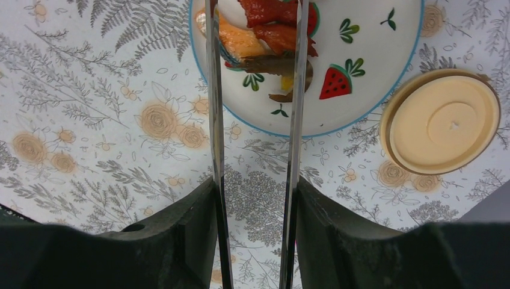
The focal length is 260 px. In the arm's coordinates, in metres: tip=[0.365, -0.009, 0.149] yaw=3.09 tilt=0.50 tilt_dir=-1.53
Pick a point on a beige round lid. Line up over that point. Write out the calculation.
Beige round lid: at (439, 121)
Going straight down, the gripper lands at: (263, 118)
Error right in the picture: about 0.182 m
Error up in the picture: about -0.003 m
Picture right, in the arm's axes = (cos(yaw), sin(yaw)) = (cos(3.09), sin(3.09)) = (-0.999, 0.052)
Picture up, in the arm's axes = (-sin(yaw), cos(yaw)) = (-0.052, -0.999)
Move = error right * picture right + error up * picture up = 0.182 * (-0.999, 0.052) + (-0.003) * (-0.052, -0.999) = (-0.182, 0.012) m
Target = tip + move = (0.365, -0.009) + (-0.182, 0.012) = (0.183, 0.003) m
Length of the move = sqrt((-0.182)^2 + 0.012^2) = 0.182 m
Lined up already (within 0.02 m)? 0.182 >= 0.02, so no
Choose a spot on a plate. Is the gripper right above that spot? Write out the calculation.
Plate: at (365, 36)
Going straight down, the gripper lands at: (263, 118)
Error right in the picture: about 0.096 m
Error up in the picture: about 0.079 m
Picture right, in the arm's axes = (cos(yaw), sin(yaw)) = (cos(3.09), sin(3.09)) = (-0.999, 0.052)
Picture up, in the arm's axes = (-sin(yaw), cos(yaw)) = (-0.052, -0.999)
Move = error right * picture right + error up * picture up = 0.096 * (-0.999, 0.052) + 0.079 * (-0.052, -0.999) = (-0.100, -0.074) m
Target = tip + move = (0.365, -0.009) + (-0.100, -0.074) = (0.265, -0.083) m
Length of the move = sqrt((-0.100)^2 + (-0.074)^2) = 0.124 m
Lined up (within 0.02 m)? 0.124 >= 0.02, so no
